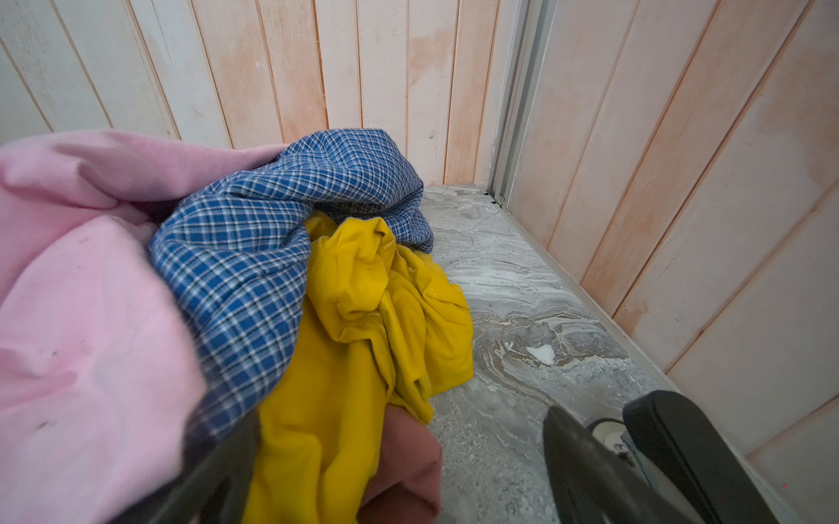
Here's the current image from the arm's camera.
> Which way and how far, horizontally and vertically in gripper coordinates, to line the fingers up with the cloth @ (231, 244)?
7.0 cm to the left / 3.6 cm up
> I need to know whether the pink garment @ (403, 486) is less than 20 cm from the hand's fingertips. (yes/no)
yes
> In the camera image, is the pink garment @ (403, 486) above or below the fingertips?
below
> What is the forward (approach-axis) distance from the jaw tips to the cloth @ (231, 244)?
about 5.2 cm
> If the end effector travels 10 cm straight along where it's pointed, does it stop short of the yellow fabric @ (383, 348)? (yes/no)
no
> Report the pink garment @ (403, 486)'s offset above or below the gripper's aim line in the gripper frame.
7.6 cm down
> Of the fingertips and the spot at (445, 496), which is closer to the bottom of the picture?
the spot at (445, 496)
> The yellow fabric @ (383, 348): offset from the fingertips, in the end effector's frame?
0.9 cm to the left / 2.6 cm down / 6.0 cm forward
